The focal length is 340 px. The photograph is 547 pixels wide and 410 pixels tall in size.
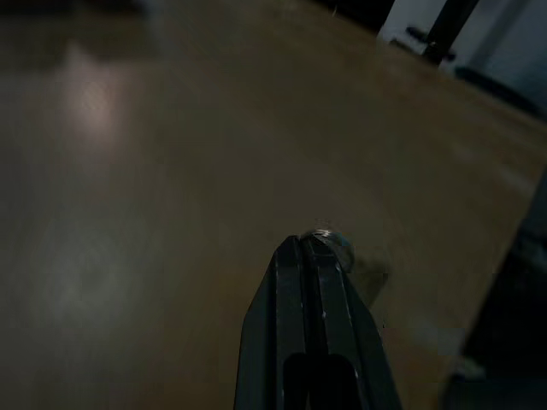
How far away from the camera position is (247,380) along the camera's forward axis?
65 mm

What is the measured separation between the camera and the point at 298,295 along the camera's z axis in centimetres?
7.6

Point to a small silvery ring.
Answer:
[329, 239]

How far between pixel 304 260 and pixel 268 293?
0.012m

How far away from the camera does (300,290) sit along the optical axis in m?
0.077

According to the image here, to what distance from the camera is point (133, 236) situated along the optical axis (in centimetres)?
13.3

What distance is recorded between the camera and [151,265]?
5.00 inches

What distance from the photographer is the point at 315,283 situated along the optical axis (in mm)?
78

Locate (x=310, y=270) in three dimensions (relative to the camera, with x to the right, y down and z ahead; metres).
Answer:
(0.009, 0.015, 0.081)

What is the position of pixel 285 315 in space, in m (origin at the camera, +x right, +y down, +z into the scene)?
(0.003, 0.023, 0.072)

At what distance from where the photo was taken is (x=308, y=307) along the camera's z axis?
0.074m

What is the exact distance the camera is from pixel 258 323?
0.074 meters

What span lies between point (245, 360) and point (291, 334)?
0.011 meters
